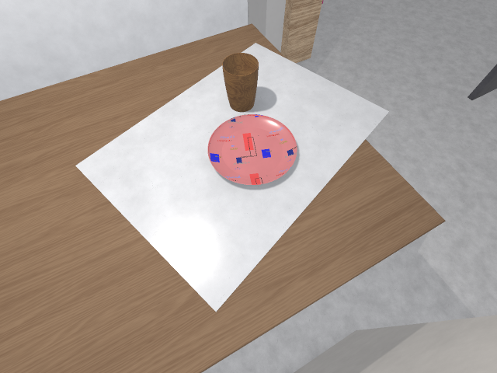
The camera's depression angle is 60°.
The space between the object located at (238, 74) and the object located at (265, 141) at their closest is 23 mm.
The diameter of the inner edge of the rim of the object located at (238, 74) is 78 mm.
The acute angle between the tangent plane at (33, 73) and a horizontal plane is 90°.
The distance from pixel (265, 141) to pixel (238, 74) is 184 mm.
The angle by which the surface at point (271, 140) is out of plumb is 90°.
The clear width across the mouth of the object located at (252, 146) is 195 mm.
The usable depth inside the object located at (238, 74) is 105 mm.
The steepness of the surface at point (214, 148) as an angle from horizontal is 24°.
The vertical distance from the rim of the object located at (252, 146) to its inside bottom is 14 mm.
